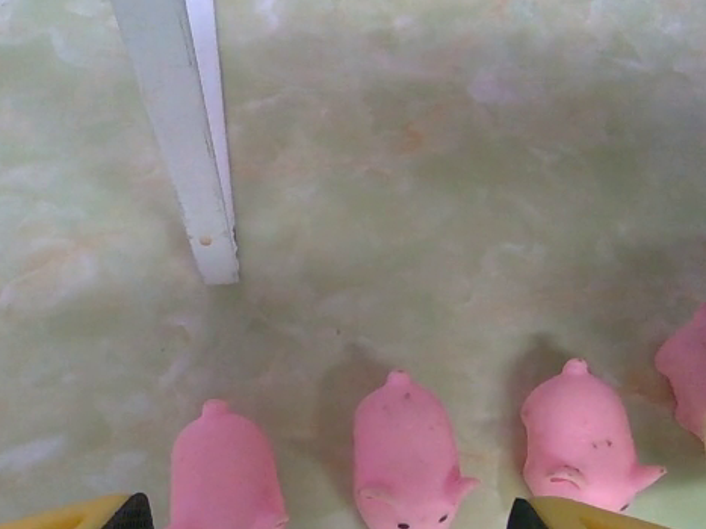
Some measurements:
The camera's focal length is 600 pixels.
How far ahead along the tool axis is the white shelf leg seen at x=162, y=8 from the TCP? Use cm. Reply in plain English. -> Projected onto the approach axis, the distance from the fingertips to the white shelf leg seen at x=162, y=8 comes to 4.1 cm.
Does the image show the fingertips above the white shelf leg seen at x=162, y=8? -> No.
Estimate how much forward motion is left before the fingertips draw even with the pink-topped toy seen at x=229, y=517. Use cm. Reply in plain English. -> Counting only the direction the gripper points, the pink-topped toy seen at x=229, y=517 is ahead of the jaw tips by 3.7 cm.
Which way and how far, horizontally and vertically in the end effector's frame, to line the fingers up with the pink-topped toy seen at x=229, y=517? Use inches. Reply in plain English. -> Aligning the claw with the pink-topped toy seen at x=229, y=517 in the tool frame takes 1.0 in to the left and 2.0 in down.
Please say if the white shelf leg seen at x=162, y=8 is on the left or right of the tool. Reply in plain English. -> From the hand's current position, the white shelf leg seen at x=162, y=8 is to the left.
